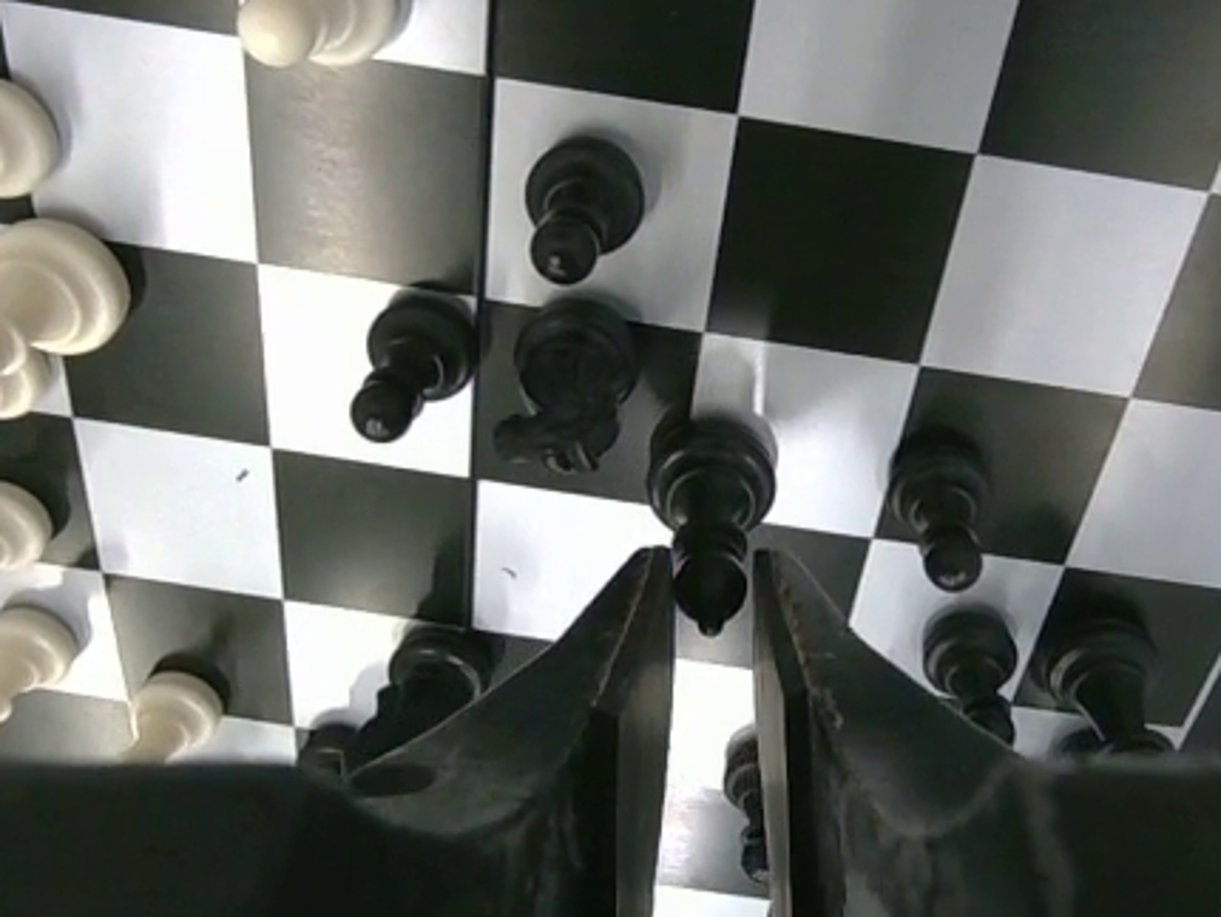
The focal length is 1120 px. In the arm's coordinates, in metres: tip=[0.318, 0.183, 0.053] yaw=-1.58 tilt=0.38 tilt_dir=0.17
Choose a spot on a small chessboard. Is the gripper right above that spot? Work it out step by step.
Small chessboard: at (949, 109)
Spot straight below the gripper: (705, 579)
Gap right in the picture ~ 0.029 m
Gap up in the picture ~ 0.057 m
Picture right, in the arm's axes = (cos(yaw), sin(yaw)) = (cos(-1.58), sin(-1.58)) = (-0.009, -1.000)
Picture up, in the arm's axes = (-sin(yaw), cos(yaw)) = (1.000, -0.009)
Move = gap right * picture right + gap up * picture up = 0.029 * (-0.009, -1.000) + 0.057 * (1.000, -0.009) = (0.057, -0.030) m
Target = tip + move = (0.318, 0.183) + (0.057, -0.030) = (0.375, 0.153) m
Length of the move = sqrt(0.057**2 + (-0.030)**2) = 0.064 m
Lined up (within 0.02 m)? 0.064 >= 0.02, so no
